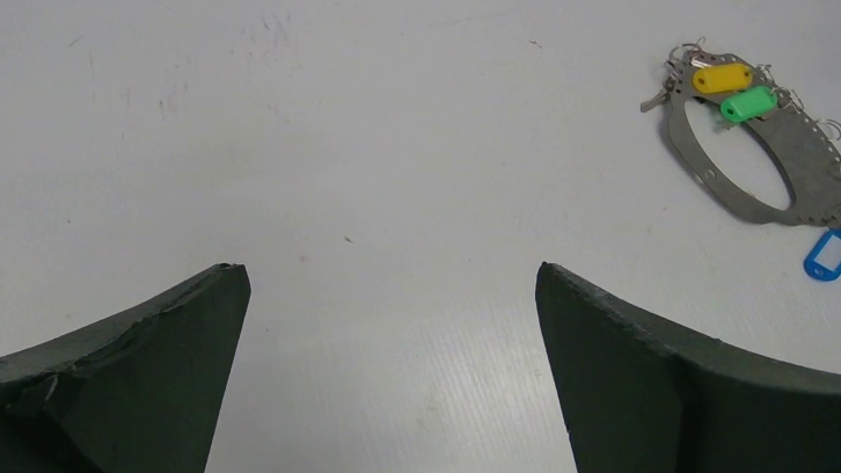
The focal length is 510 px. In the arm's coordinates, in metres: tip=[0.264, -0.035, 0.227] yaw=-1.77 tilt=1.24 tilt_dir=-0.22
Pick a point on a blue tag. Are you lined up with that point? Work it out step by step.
Blue tag: pixel (839, 246)
Where the gripper would land if it went straight down: (378, 348)
Error right in the picture ≈ 0.338 m
Error up in the picture ≈ 0.072 m
Picture right, in the arm's axes = (cos(yaw), sin(yaw)) = (cos(-1.77), sin(-1.77)) = (-0.198, -0.980)
Picture up, in the arm's axes = (-sin(yaw), cos(yaw)) = (0.980, -0.198)
Move = error right × picture right + error up × picture up = 0.338 × (-0.198, -0.980) + 0.072 × (0.980, -0.198) = (0.004, -0.345) m
New position = tip + move = (0.264, -0.035) + (0.004, -0.345) = (0.268, -0.380) m
Distance to move = √(0.004² + (-0.345)²) = 0.345 m
Lined up (within 0.02 m)? 0.345 ≥ 0.02, so no
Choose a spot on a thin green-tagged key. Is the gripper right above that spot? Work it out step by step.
Thin green-tagged key: pixel (753, 101)
Where the gripper would land if it went straight down: (378, 348)
Error right in the picture ≈ 0.296 m
Error up in the picture ≈ 0.188 m
Picture right, in the arm's axes = (cos(yaw), sin(yaw)) = (cos(-1.77), sin(-1.77)) = (-0.198, -0.980)
Picture up, in the arm's axes = (-sin(yaw), cos(yaw)) = (0.980, -0.198)
Move = error right × picture right + error up × picture up = 0.296 × (-0.198, -0.980) + 0.188 × (0.980, -0.198) = (0.126, -0.327) m
New position = tip + move = (0.264, -0.035) + (0.126, -0.327) = (0.390, -0.362) m
Distance to move = √(0.126² + (-0.327)²) = 0.350 m
Lined up (within 0.02 m)? 0.350 ≥ 0.02, so no
